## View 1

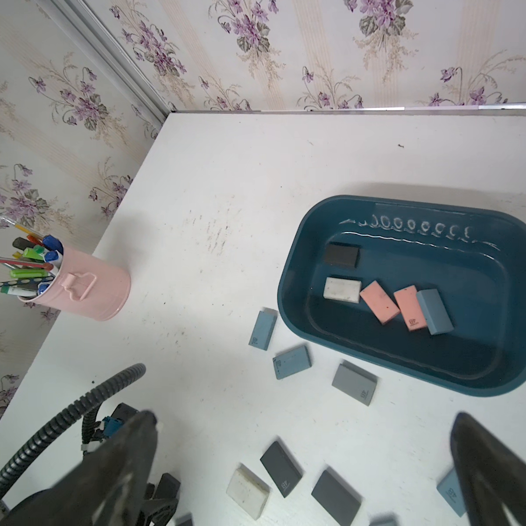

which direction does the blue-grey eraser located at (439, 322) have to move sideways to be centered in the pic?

left

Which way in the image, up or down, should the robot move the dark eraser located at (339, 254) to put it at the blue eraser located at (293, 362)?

down

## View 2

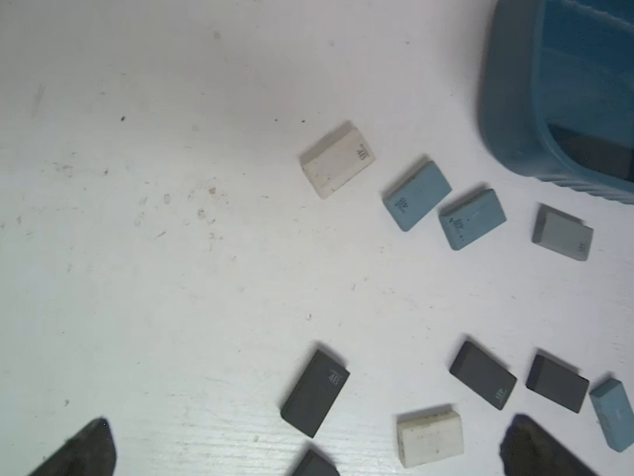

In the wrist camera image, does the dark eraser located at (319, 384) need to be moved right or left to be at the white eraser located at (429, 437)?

right

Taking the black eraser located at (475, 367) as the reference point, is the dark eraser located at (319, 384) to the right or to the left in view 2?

left

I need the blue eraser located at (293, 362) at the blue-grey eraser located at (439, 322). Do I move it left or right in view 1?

right

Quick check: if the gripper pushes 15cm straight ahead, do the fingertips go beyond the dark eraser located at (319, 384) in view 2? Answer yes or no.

yes

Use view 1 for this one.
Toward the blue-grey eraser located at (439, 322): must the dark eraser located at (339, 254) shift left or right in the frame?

right

